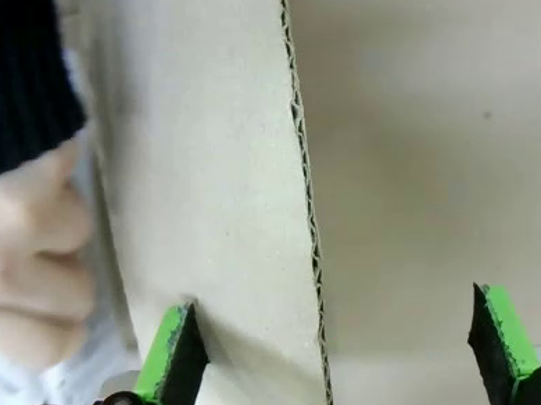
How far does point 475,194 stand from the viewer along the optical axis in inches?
10.26

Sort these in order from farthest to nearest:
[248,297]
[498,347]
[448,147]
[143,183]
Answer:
[448,147] > [143,183] > [248,297] > [498,347]

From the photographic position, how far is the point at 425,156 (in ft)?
0.868

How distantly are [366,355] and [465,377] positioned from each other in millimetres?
63

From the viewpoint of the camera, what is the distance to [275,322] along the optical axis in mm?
130

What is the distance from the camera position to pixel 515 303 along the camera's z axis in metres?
0.266

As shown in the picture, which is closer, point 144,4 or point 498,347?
point 498,347

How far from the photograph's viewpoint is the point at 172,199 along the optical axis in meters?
0.149

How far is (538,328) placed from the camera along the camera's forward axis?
264 millimetres

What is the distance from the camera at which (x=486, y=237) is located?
26.3 cm

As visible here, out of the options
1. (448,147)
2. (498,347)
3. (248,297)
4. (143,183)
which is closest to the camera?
(498,347)

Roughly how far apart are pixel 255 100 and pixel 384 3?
0.563 feet

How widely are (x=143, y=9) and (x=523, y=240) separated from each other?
22.8 cm

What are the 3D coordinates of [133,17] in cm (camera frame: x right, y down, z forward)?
(-4.4, -5.7, 14.8)

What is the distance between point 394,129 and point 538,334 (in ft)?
0.494

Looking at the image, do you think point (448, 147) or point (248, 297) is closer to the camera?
point (248, 297)

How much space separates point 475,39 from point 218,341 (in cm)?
20.2

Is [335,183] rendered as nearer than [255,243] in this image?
No

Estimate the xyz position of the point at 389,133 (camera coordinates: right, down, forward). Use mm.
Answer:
(64, -37, 267)

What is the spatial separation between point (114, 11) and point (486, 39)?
189 millimetres

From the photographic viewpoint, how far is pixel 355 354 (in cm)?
30.0

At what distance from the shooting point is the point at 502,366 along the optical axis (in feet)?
0.353

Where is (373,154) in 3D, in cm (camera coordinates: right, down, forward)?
(5.6, -2.6, 27.2)
